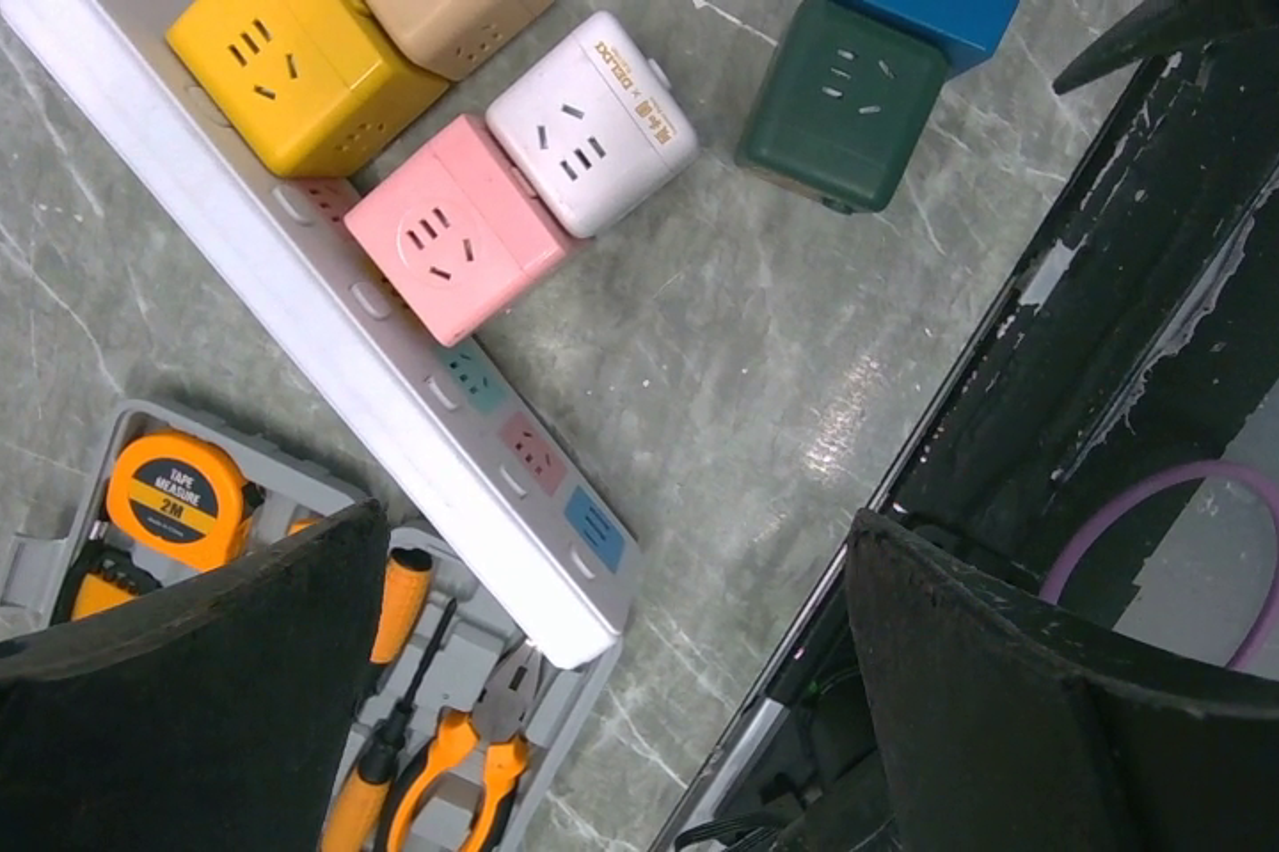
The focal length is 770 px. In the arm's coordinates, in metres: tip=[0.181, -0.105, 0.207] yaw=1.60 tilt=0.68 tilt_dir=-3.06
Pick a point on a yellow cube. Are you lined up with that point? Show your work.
Yellow cube: at (299, 61)
Where the gripper would land if lowered straight down: (653, 377)
Offset right in the image ≈ -0.119 m
Offset up in the image ≈ 0.116 m
Image right, in the arm's axes = (cos(yaw), sin(yaw)) = (cos(1.60), sin(1.60)) = (-0.029, 1.000)
Image up, in the arm's axes = (-sin(yaw), cos(yaw)) = (-1.000, -0.029)
Move = offset right × image right + offset up × image up = -0.119 × (-0.029, 1.000) + 0.116 × (-1.000, -0.029) = (-0.113, -0.122) m
Goal = tip + move = (0.181, -0.105) + (-0.113, -0.122) = (0.068, -0.227) m
Distance to move = √((-0.113)² + (-0.122)²) = 0.166 m
Lined up (within 0.02 m)? 0.166 ≥ 0.02, so no
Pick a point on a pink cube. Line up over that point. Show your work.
Pink cube: at (455, 229)
Where the gripper would land if lowered straight down: (653, 377)
Offset right in the image ≈ -0.067 m
Offset up in the image ≈ 0.060 m
Image right, in the arm's axes = (cos(yaw), sin(yaw)) = (cos(1.60), sin(1.60)) = (-0.029, 1.000)
Image up, in the arm's axes = (-sin(yaw), cos(yaw)) = (-1.000, -0.029)
Move = offset right × image right + offset up × image up = -0.067 × (-0.029, 1.000) + 0.060 × (-1.000, -0.029) = (-0.058, -0.069) m
Goal = tip + move = (0.181, -0.105) + (-0.058, -0.069) = (0.123, -0.174) m
Distance to move = √((-0.058)² + (-0.069)²) = 0.090 m
Lined up before the move (within 0.02 m)? 0.090 ≥ 0.02, so no
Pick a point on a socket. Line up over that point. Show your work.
Socket: at (485, 428)
Where the gripper would land if lowered straight down: (653, 377)
Offset right in the image ≈ -0.062 m
Offset up in the image ≈ -0.013 m
Image right, in the arm's axes = (cos(yaw), sin(yaw)) = (cos(1.60), sin(1.60)) = (-0.029, 1.000)
Image up, in the arm's axes = (-sin(yaw), cos(yaw)) = (-1.000, -0.029)
Move = offset right × image right + offset up × image up = -0.062 × (-0.029, 1.000) + (-0.013) × (-1.000, -0.029) = (0.015, -0.062) m
Goal = tip + move = (0.181, -0.105) + (0.015, -0.062) = (0.196, -0.167) m
Distance to move = √(0.015² + (-0.062)²) = 0.064 m
Lined up before the move (within 0.02 m)? 0.064 ≥ 0.02, so no
